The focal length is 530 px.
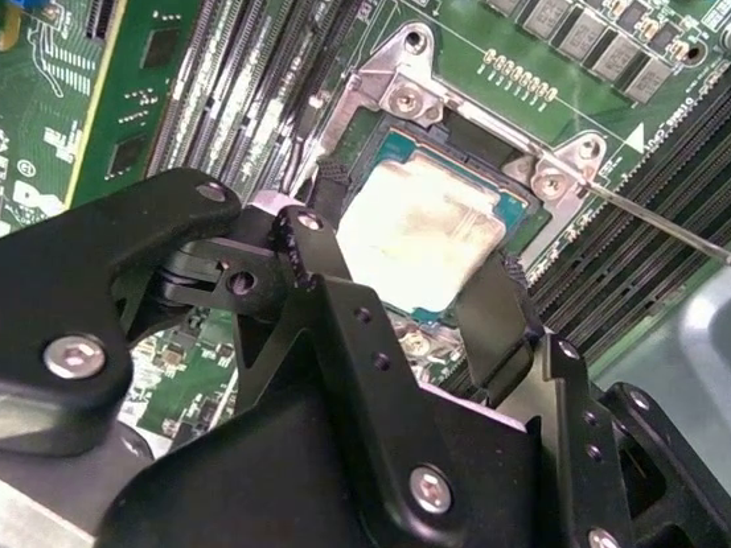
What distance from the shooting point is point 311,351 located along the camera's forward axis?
0.090 m

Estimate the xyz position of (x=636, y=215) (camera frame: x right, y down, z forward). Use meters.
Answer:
(0.080, -0.017, 0.152)

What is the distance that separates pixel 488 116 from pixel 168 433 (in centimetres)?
18.4

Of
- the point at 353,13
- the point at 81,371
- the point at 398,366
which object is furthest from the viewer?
the point at 353,13

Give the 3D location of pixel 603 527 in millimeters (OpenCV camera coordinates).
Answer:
(32, 34, 70)

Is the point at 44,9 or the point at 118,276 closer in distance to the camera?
the point at 118,276

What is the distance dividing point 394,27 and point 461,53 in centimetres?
1.8

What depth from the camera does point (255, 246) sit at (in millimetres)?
108

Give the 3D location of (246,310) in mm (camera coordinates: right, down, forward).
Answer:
(-24, 7, 107)

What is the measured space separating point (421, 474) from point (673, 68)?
0.404 ft

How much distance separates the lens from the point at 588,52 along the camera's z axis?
0.411ft

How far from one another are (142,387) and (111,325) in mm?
160

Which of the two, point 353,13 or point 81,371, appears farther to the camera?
point 353,13

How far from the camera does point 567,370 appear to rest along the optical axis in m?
0.107

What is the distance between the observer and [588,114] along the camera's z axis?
0.136 meters

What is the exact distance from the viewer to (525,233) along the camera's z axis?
0.157 m

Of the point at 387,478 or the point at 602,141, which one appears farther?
the point at 602,141

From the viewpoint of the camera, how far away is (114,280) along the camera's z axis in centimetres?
7.3

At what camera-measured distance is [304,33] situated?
0.129 m

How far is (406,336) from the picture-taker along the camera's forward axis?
177mm

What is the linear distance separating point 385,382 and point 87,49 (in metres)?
0.122

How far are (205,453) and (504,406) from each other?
0.070m

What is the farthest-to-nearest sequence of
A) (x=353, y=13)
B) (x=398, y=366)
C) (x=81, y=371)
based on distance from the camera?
(x=353, y=13) > (x=398, y=366) > (x=81, y=371)
